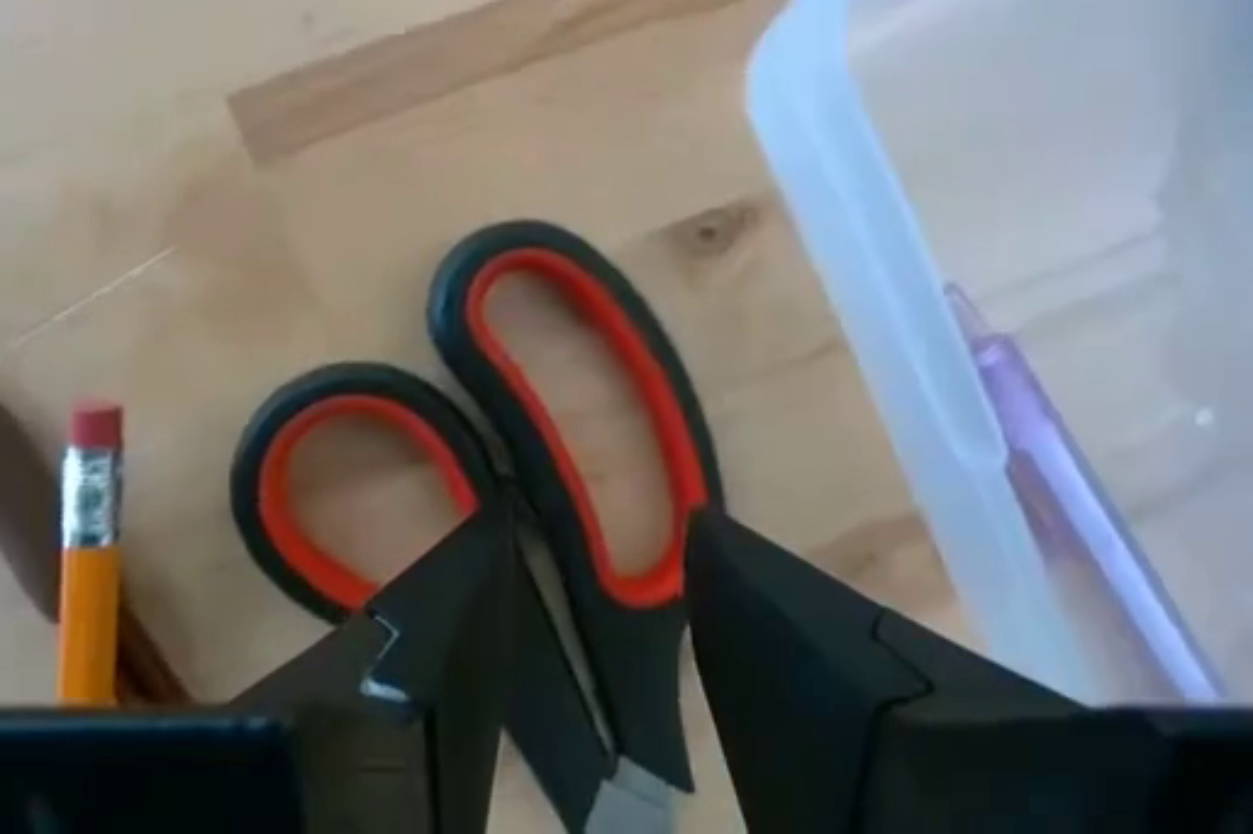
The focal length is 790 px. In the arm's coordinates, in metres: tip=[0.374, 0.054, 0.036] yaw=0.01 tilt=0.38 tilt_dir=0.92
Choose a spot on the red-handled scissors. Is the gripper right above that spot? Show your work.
Red-handled scissors: pixel (559, 484)
Where the gripper would land: (550, 507)
Error right in the image ~ 0.001 m
Error up in the image ~ 0.004 m
Image right, in the arm's axes = (cos(yaw), sin(yaw)) = (cos(0.01), sin(0.01)) = (1.000, 0.010)
Image up, in the arm's axes = (-sin(yaw), cos(yaw)) = (-0.010, 1.000)
Move = error right * image right + error up * image up = 0.001 * (1.000, 0.010) + 0.004 * (-0.010, 1.000) = (0.001, 0.004) m
Goal = tip + move = (0.374, 0.054) + (0.001, 0.004) = (0.375, 0.058) m
Length of the move = sqrt(0.001**2 + 0.004**2) = 0.004 m
Lined up (within 0.02 m)? 0.004 < 0.02, so yes
